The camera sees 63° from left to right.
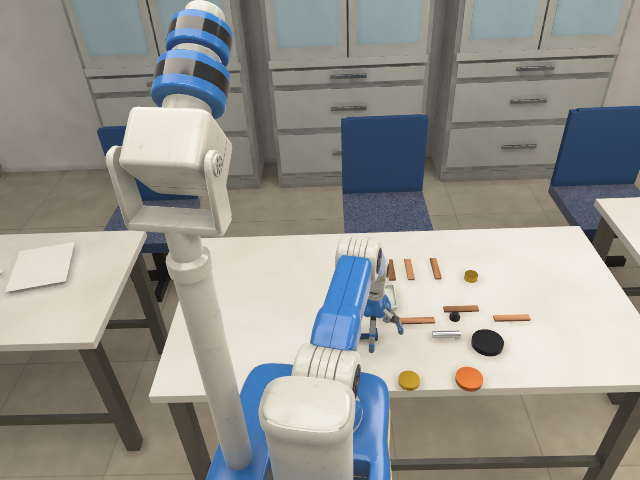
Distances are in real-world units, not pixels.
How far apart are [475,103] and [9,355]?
3.155 meters

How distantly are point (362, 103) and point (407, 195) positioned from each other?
0.959 meters

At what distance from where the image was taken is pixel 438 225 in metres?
3.430

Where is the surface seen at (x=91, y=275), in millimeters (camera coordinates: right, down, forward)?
(-899, 140, 2042)

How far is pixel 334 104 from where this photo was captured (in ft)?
11.454

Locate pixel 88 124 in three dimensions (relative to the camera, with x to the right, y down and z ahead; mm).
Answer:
(-1797, -896, 4026)

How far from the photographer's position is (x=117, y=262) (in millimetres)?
2100

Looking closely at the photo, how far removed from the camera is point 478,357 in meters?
1.635

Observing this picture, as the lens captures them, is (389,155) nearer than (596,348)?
No

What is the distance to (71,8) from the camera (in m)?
3.132

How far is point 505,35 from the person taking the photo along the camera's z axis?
3.211 meters

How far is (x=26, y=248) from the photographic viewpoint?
2204 mm

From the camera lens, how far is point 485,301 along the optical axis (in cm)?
183.2

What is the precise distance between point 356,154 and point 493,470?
1.599 metres

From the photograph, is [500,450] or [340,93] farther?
[340,93]

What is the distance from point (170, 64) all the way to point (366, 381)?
2.470 ft

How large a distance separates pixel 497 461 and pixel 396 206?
1332 millimetres

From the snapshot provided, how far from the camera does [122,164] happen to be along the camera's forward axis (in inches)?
23.04

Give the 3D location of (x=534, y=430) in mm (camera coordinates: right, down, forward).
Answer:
(916, 813, 2215)

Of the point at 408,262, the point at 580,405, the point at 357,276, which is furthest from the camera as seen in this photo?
the point at 580,405

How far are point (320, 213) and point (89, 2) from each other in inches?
75.66

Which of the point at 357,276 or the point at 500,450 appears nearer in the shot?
the point at 357,276

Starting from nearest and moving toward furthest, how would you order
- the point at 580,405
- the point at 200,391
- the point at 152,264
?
1. the point at 200,391
2. the point at 580,405
3. the point at 152,264
